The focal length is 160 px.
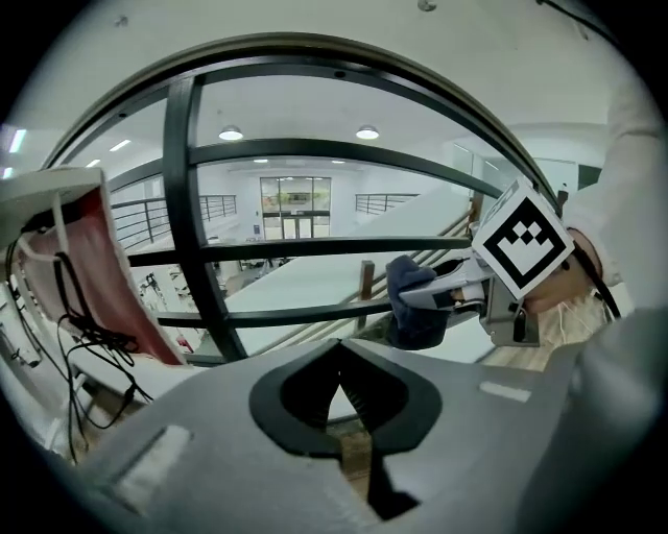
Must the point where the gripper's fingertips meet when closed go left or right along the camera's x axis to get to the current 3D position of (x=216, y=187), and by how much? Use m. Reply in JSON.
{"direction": "left", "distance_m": 4.625}

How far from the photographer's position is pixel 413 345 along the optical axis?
207 mm

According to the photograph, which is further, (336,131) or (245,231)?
(245,231)

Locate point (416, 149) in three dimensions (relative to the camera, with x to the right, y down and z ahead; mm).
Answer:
(1974, -2835, 3203)

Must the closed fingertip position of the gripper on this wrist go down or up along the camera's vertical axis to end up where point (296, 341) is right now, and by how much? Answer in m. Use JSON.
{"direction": "down", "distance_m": 1.155}

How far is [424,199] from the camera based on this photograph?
1895mm

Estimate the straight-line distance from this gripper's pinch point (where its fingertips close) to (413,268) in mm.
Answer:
135

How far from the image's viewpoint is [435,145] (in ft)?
8.69

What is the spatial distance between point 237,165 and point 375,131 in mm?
5778

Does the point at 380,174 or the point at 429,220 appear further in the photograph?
the point at 380,174

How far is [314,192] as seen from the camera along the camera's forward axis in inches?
291.70

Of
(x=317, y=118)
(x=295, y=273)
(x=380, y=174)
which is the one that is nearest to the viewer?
(x=295, y=273)

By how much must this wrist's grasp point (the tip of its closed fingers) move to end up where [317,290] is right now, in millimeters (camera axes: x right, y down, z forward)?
(-265, 303, 1938)

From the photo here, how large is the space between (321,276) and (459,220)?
2307 mm

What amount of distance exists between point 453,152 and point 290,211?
6906 millimetres

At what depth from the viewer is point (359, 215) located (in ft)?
24.64

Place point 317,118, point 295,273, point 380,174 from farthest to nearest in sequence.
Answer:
point 380,174, point 317,118, point 295,273

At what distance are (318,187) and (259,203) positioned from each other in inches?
117.18

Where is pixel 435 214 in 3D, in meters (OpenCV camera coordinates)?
(1.400, -0.701, 2.001)

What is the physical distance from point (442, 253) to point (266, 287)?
2602 millimetres

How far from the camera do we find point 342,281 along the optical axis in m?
2.07

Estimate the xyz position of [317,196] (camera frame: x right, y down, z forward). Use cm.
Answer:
(-97.7, -333.2, 751.9)

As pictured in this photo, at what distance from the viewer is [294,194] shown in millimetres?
7231

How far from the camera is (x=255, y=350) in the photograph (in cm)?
222.2

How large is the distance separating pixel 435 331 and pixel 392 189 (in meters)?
5.52

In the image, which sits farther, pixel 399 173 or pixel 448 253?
pixel 399 173

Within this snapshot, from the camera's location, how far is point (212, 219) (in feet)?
14.79
